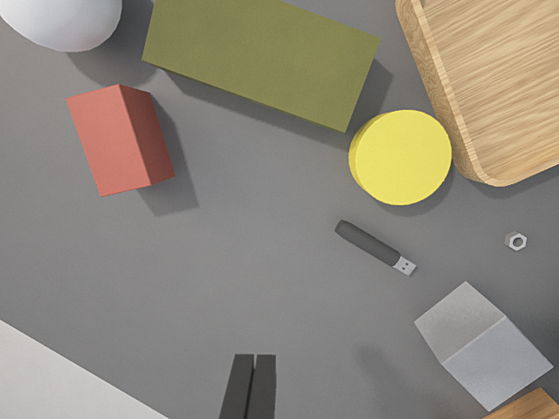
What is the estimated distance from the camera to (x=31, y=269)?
8.84 inches

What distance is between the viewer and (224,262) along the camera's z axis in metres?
0.22

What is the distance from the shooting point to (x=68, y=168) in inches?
8.19

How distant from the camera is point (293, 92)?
16.6 centimetres

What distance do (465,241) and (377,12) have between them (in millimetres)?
145

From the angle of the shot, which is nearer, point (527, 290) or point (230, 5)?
point (230, 5)

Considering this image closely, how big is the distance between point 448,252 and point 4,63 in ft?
0.95

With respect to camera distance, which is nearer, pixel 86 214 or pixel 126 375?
pixel 86 214

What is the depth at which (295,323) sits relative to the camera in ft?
0.74

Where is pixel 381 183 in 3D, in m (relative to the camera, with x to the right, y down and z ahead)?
(0.055, -0.014, 0.180)

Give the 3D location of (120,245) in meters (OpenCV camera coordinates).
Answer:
(-0.104, 0.024, 0.219)

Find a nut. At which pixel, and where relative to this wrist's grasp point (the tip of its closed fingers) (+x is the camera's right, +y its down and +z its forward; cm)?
[518,243], offset (15.5, -2.7, 10.5)

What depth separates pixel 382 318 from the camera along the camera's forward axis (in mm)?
224

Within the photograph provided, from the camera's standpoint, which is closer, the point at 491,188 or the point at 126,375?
the point at 491,188

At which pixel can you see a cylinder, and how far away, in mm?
[400, 156], 177 mm

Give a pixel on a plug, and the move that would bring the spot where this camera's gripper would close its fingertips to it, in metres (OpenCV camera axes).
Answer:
[374, 246], offset (0.064, -0.026, 0.100)

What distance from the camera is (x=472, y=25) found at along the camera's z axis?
0.18 meters

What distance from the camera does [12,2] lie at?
13.9cm

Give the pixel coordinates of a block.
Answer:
(120, 138)

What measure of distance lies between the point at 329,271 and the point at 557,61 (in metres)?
0.17

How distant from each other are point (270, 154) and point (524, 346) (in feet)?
0.57
